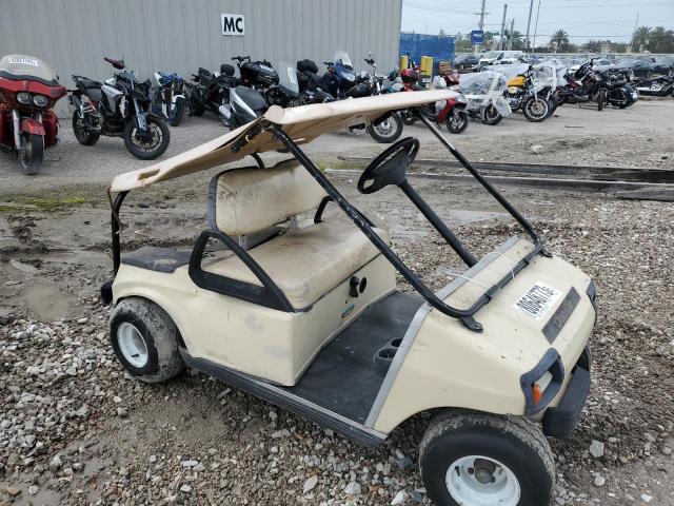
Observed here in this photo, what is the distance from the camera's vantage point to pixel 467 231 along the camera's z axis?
16.7ft

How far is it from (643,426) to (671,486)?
1.23 feet

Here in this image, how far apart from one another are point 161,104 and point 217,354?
8917 millimetres

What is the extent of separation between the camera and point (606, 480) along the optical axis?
2238 millimetres

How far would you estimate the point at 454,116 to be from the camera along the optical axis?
1076 cm

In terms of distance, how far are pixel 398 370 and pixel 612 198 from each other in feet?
17.0

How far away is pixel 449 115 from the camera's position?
10.8 meters

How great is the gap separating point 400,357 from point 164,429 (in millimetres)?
1287

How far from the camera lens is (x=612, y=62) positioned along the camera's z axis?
81.8 feet

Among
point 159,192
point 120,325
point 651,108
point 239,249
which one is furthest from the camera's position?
point 651,108

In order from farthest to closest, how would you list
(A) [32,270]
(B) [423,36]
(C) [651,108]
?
1. (B) [423,36]
2. (C) [651,108]
3. (A) [32,270]

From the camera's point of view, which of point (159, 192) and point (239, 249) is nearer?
point (239, 249)

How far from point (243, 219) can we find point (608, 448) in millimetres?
1978

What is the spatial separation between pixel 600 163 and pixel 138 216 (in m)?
6.80

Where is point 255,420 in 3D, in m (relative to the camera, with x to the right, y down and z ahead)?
(-0.40, 0.81, 2.60)

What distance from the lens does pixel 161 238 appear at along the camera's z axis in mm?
4727

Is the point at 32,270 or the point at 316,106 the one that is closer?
the point at 316,106

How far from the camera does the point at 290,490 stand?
7.24 ft

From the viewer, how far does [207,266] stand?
2.54 meters

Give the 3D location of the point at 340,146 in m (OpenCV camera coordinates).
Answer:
(0.06, -1.87, 9.30)

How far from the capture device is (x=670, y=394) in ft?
9.05

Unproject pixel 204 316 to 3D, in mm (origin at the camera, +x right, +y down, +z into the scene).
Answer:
(-613, 296, 2469)

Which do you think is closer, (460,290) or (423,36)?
(460,290)
